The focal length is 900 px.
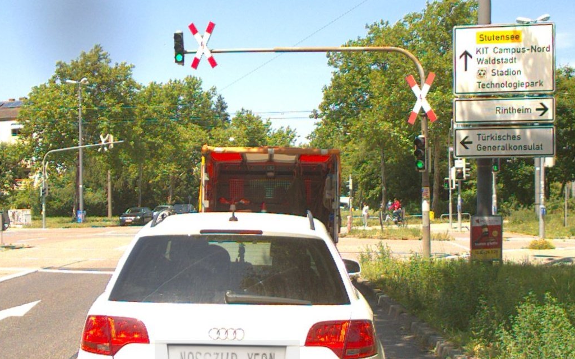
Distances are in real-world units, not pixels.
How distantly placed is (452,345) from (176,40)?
17.9 m

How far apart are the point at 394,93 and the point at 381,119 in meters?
1.91

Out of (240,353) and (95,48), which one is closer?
(240,353)

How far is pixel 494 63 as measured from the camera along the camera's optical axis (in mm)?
18697

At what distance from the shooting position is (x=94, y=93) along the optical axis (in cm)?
7707

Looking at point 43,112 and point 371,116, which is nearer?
point 371,116

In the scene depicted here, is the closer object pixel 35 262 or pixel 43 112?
pixel 35 262

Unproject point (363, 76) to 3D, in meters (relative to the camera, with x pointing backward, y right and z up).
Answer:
(-69.28, 5.73, 7.46)

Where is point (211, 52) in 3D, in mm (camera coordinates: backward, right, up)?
(-25309, -2126, 3378)

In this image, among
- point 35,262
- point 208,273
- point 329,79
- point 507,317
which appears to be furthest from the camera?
point 329,79

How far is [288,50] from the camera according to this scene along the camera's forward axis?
25.0m

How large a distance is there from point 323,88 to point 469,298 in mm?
58988

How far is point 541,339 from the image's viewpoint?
7.16 metres

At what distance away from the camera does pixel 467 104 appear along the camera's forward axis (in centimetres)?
1877

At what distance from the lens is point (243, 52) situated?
2543 centimetres

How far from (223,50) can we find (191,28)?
114cm

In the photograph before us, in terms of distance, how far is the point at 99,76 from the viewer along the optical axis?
2997 inches

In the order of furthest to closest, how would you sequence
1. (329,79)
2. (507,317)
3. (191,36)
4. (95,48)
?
(95,48) > (329,79) > (191,36) > (507,317)

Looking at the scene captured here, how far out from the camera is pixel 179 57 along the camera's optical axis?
25714mm

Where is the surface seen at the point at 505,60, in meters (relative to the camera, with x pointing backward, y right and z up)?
(-18.66, 4.42, 2.30)

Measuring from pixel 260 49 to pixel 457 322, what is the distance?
53.3 ft

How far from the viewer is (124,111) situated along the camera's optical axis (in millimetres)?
76423

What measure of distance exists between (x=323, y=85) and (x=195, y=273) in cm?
6370
